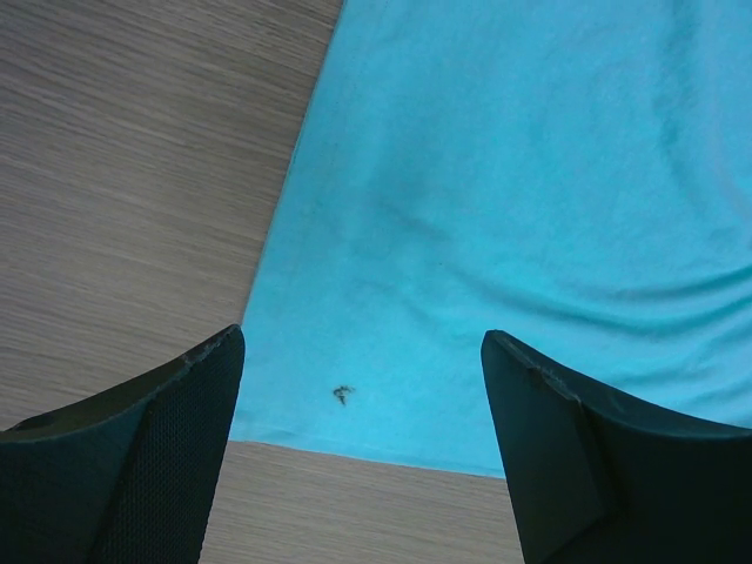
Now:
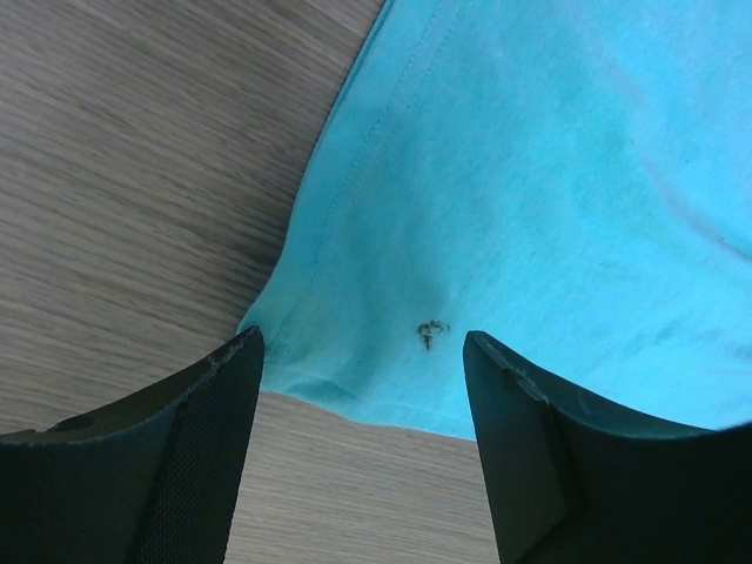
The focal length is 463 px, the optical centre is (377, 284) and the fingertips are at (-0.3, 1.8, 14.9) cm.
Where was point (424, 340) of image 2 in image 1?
[339, 398]
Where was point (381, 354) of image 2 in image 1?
[307, 406]
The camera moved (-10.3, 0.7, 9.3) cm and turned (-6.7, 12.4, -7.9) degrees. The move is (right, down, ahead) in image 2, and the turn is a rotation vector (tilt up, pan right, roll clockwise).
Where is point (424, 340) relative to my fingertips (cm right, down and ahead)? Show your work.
In image 1: (339, 398)
Lens distortion: small
Corrected for the turn = (339, 398) rotated by (6.7, -12.4, 7.9) degrees = (225, 332)
Parallax in x = 225 - 424 = -199 px
Pixels from centre = 225 - 377 = -152 px
Depth = (focal length * move right - pixels from centre * move ahead) / parallax = (463 * (-10.3) - (-152) * 9.3) / (-199) = (-4768.9 - (-1413.6)) / (-199) = -3355.3 / (-199) = 16.9 cm
Right of the camera = (x - centre x) * depth / focal length = (424 - 377) * 16.9 / 463 = 1.7 cm
Down from the camera = (y - centre y) * depth / focal length = (340 - 284) * 16.9 / 463 = 2.0 cm
Offset = (right, down, depth) - fingertips = (1.7, 2.0, 16.9) - (-0.3, 1.8, 14.9) = (2.0, 0.2, 2.0) cm
Between the fingers? maybe
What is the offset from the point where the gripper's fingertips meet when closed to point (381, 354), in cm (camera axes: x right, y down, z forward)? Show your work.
In image 1: (307, 406)
Lens distortion: small
Corrected for the turn = (307, 406) rotated by (6.7, -12.4, 7.9) degrees = (189, 337)
Parallax in x = 189 - 381 = -192 px
Pixels from centre = 189 - 377 = -188 px
Depth = (focal length * move right - pixels from centre * move ahead) / parallax = (463 * (-10.3) - (-188) * 9.3) / (-192) = (-4768.9 - (-1748.4)) / (-192) = -3020.5 / (-192) = 15.7 cm
Right of the camera = (x - centre x) * depth / focal length = (381 - 377) * 15.7 / 463 = 0.1 cm
Down from the camera = (y - centre y) * depth / focal length = (354 - 284) * 15.7 / 463 = 2.4 cm
Offset = (right, down, depth) - fingertips = (0.1, 2.4, 15.7) - (-0.3, 1.8, 14.9) = (0.4, 0.6, 0.8) cm
Between the fingers? yes
